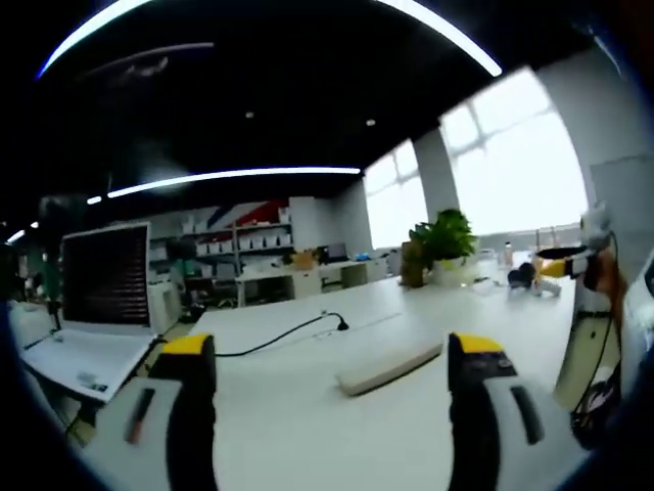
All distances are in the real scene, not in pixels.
pixel <459, 265> distance from pixel <491, 280>:
19.6cm
viewer distance to the long flat pale cutlery case located at <390, 366>:
33.5cm
depth excess of pixel <392, 285> over pixel <491, 280>:
37.0cm
